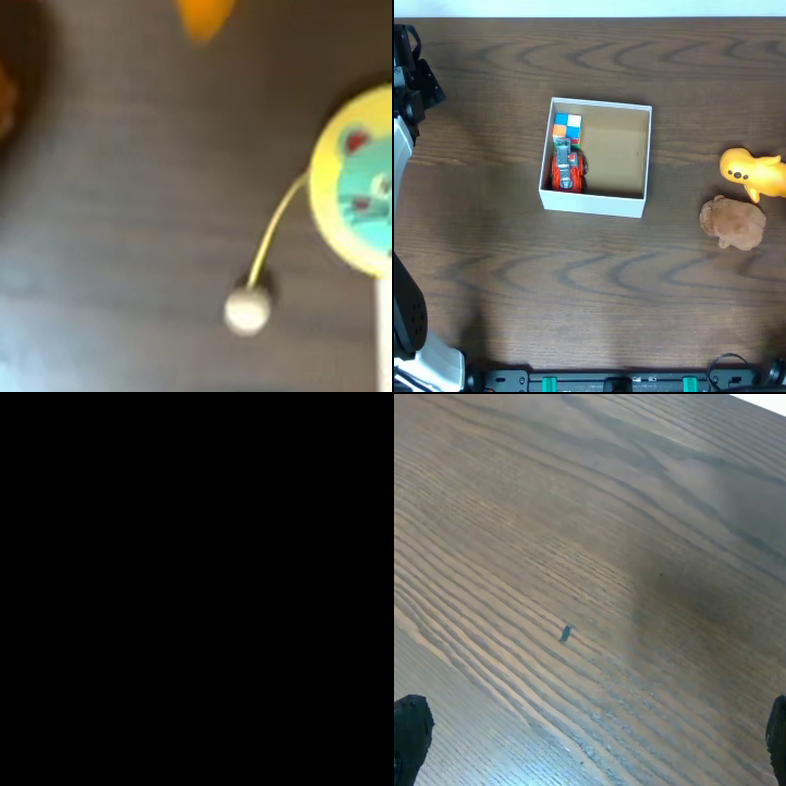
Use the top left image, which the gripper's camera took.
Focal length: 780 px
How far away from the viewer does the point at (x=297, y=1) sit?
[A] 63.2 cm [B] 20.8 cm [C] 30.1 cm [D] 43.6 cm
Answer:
[B] 20.8 cm
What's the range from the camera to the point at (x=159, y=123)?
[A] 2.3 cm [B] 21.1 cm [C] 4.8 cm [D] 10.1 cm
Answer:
[B] 21.1 cm
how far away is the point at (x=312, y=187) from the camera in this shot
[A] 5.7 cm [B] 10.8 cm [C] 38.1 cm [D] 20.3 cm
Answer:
[D] 20.3 cm
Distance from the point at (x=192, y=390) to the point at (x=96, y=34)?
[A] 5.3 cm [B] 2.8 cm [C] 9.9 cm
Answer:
[C] 9.9 cm
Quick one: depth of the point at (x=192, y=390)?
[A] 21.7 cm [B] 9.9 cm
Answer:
[A] 21.7 cm
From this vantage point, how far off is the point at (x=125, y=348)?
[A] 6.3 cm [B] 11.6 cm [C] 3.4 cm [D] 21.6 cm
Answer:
[D] 21.6 cm
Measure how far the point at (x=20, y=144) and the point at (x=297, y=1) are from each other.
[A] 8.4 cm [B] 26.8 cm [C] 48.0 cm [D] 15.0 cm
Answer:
[A] 8.4 cm
